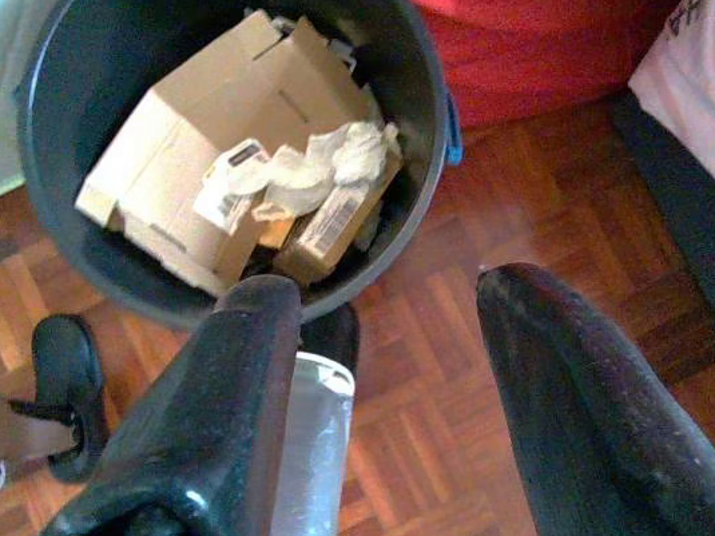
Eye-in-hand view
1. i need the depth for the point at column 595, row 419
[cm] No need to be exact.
6
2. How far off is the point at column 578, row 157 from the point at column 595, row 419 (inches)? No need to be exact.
25
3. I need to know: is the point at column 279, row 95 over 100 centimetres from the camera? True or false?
false
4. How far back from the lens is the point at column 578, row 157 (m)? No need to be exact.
0.62
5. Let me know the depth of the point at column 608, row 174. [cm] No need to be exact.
62
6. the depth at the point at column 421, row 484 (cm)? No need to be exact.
64
